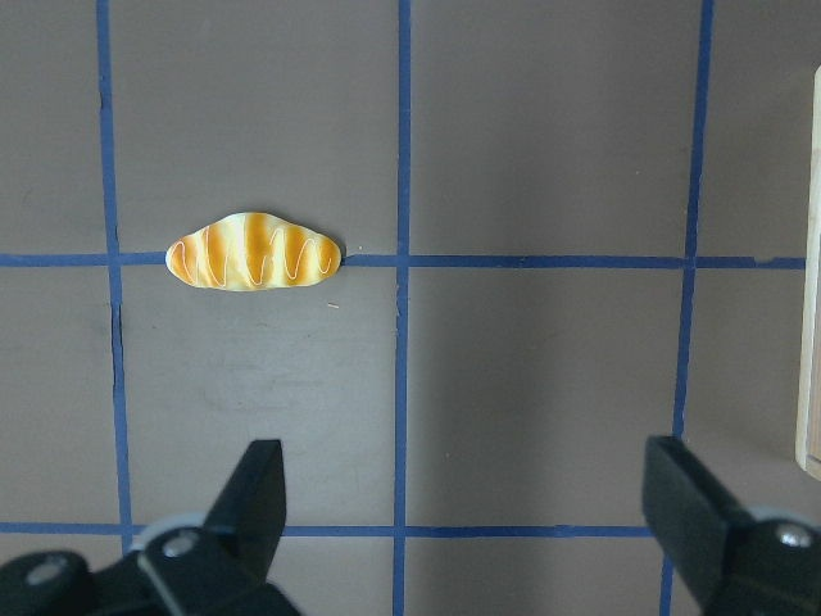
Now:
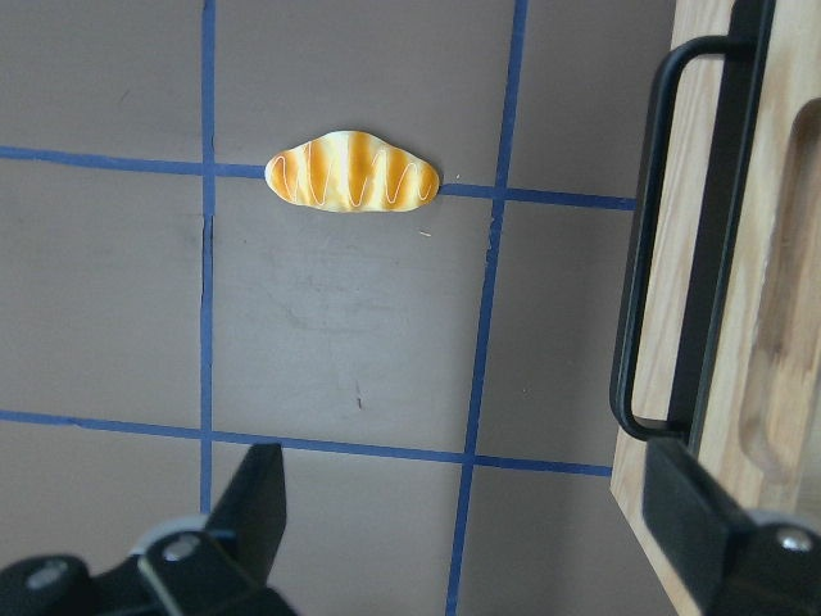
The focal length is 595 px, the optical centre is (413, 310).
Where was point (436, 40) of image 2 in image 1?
[327, 121]
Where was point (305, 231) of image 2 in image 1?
[214, 312]
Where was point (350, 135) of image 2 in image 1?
[247, 217]
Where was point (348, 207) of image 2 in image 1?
[250, 286]
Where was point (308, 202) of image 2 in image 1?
[210, 284]
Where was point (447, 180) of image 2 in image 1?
[349, 252]
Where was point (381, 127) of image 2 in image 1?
[280, 207]
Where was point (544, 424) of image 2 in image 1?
[472, 488]
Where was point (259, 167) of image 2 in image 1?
[163, 253]
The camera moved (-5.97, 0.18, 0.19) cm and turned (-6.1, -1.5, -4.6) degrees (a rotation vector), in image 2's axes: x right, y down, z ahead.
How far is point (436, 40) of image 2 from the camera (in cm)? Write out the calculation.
Match in image 1: (327, 121)
Lens distortion: small
With the camera's turn undone = (327, 121) rotated by (6.1, 1.5, 4.6) degrees = (358, 43)
Disparity in x = 358 - 436 = -78 px
Pixels from centre = 358 - 413 = -55 px
Depth = (focal length * move right - pixels from centre * move ahead) / disparity = (595 * (-5.97) - (-55) * 0.19) / (-78) = (-3552.15 - (-10.45)) / (-78) = -3541.7 / (-78) = 45.4 cm
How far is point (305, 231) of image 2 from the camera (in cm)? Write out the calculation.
Match in image 1: (214, 312)
Lens distortion: small
With the camera's turn undone = (214, 312) rotated by (6.1, 1.5, 4.6) degrees = (233, 233)
Disparity in x = 233 - 305 = -72 px
Pixels from centre = 233 - 413 = -180 px
Depth = (focal length * move right - pixels from centre * move ahead) / disparity = (595 * (-5.97) - (-180) * 0.19) / (-72) = (-3552.15 - (-34.2)) / (-72) = -3517.95 / (-72) = 48.9 cm
